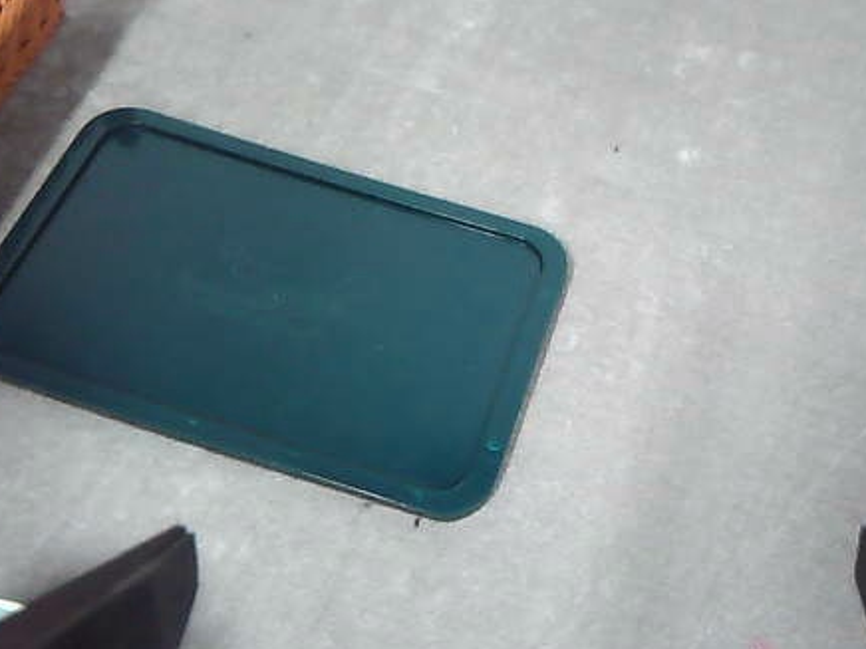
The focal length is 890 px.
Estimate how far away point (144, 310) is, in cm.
43.6
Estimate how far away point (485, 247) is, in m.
0.465
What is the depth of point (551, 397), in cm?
43.4
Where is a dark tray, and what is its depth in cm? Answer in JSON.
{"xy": [203, 286], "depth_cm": 44.4}
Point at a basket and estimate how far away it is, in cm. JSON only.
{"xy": [18, 14], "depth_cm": 44.4}
